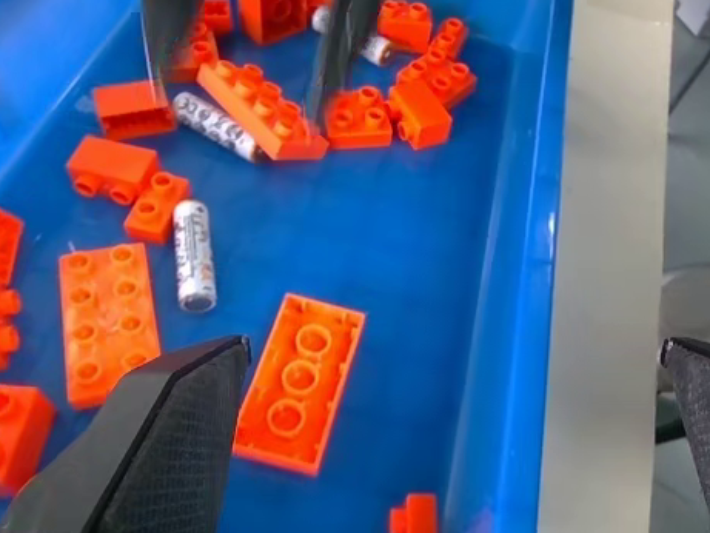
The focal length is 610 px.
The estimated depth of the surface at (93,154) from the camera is 9.9 in.
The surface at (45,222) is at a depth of 9.7 in.
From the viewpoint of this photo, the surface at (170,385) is 3.0 in away.
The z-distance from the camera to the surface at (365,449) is 7.9 in.
